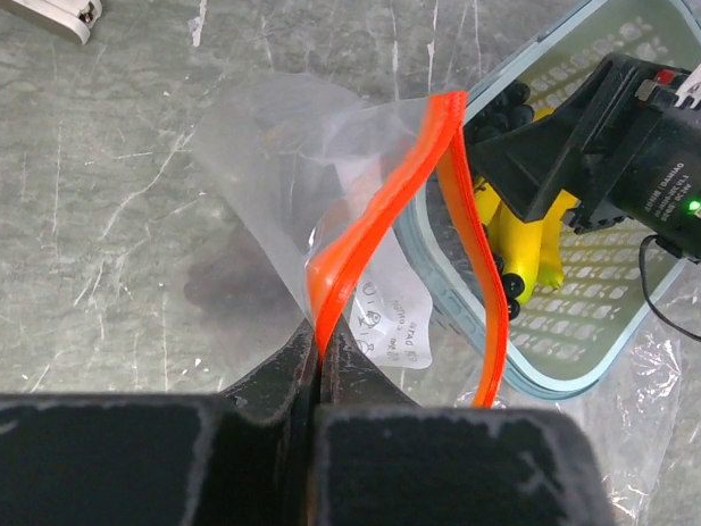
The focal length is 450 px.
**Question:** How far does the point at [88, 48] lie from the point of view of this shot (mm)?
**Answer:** 355 millimetres

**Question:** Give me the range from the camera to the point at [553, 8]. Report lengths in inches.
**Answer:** 20.1 inches

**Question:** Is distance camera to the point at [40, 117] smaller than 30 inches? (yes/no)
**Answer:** Yes

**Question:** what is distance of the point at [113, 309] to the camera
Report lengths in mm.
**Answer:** 355 millimetres

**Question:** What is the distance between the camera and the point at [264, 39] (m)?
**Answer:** 0.401 metres

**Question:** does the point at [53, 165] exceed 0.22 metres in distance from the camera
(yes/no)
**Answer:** Yes

